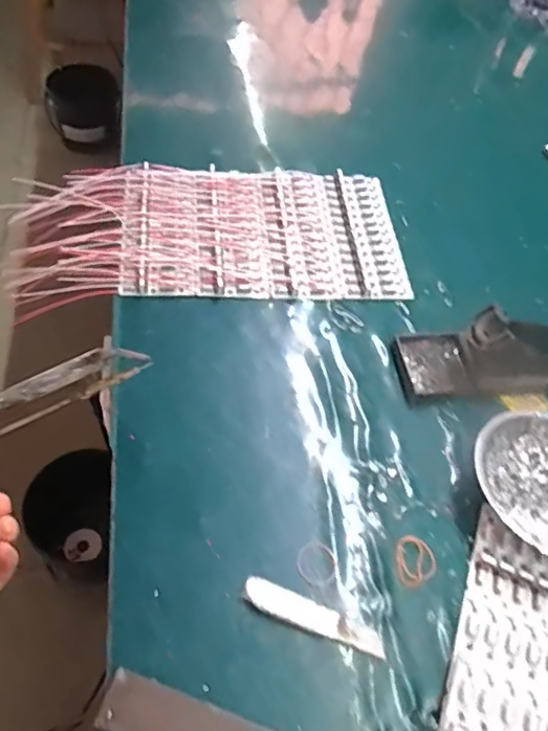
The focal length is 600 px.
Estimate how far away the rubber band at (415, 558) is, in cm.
45.9
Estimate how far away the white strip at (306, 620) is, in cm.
42.3
